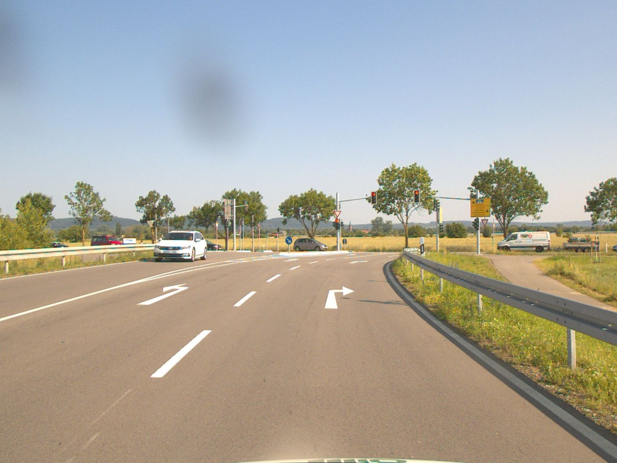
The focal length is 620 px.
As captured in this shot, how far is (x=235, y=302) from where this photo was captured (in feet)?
42.5

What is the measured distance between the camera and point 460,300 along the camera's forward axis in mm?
12005

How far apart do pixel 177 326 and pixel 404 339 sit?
355 centimetres

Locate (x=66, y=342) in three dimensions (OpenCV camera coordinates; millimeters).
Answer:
(-3195, 1397, 8306)

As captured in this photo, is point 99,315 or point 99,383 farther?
point 99,315

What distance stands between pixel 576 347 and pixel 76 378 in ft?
19.7

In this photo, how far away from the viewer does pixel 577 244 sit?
69421mm

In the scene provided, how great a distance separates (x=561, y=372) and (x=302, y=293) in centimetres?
895

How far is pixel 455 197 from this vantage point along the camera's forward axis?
2465 inches

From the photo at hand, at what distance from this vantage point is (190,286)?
16475mm

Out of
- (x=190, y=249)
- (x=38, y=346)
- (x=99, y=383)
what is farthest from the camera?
(x=190, y=249)

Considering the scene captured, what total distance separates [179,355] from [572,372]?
450cm

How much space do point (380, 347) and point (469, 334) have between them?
6.18ft

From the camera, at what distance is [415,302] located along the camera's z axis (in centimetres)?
1342

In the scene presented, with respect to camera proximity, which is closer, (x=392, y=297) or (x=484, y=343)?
(x=484, y=343)

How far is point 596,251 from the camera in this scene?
49.4 metres

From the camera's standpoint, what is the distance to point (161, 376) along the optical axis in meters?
6.46

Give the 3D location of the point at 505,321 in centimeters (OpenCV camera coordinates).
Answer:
(311, 135, 976)

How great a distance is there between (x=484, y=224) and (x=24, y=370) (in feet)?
191

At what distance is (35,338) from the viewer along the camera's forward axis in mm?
8555

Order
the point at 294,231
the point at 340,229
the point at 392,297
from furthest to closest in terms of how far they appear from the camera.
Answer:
the point at 340,229
the point at 294,231
the point at 392,297

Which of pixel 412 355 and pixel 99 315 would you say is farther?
pixel 99 315

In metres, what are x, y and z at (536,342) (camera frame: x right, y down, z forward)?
(2.95, 1.37, 7.98)
